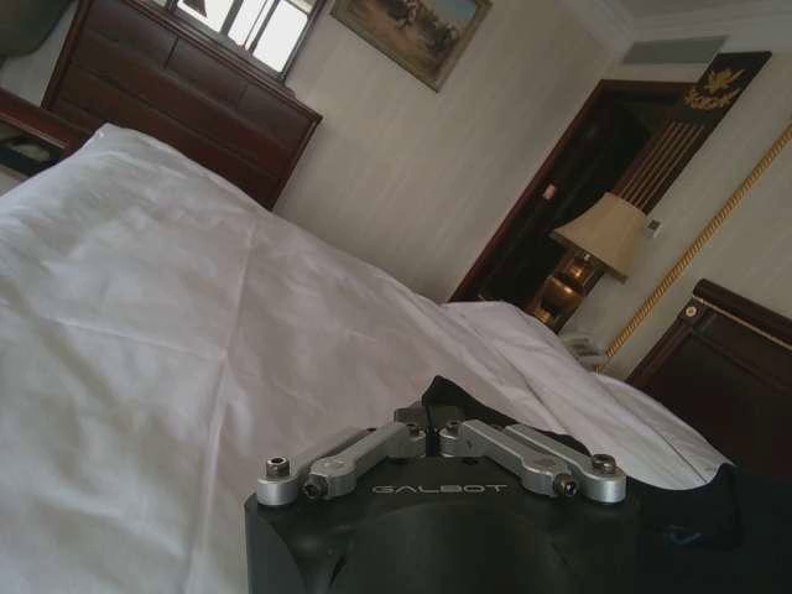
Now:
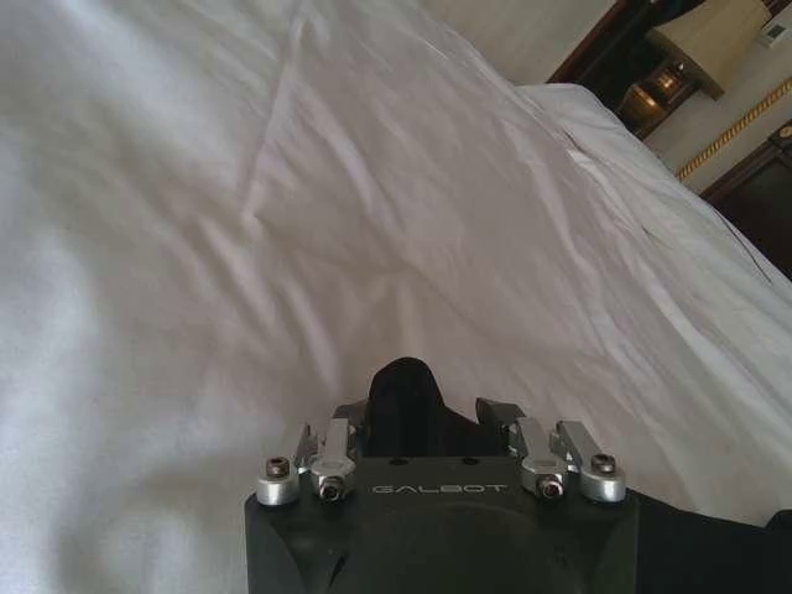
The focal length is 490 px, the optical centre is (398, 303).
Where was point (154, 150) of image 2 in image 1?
out of view
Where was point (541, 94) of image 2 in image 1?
[471, 313]
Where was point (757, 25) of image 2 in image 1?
[639, 223]
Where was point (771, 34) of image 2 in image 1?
[651, 227]
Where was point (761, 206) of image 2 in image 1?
[691, 380]
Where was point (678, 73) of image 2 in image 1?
[585, 263]
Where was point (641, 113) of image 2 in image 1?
[562, 299]
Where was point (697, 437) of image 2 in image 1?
out of view
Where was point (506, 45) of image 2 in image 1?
[430, 241]
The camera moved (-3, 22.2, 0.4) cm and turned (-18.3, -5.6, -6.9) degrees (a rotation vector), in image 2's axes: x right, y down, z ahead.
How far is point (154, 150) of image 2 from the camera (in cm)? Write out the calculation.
In image 1: out of view, so can't triangulate
Depth ~ 24.2 cm
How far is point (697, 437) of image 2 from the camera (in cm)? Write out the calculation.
In image 1: out of view, so can't triangulate
Depth ~ 49.3 cm
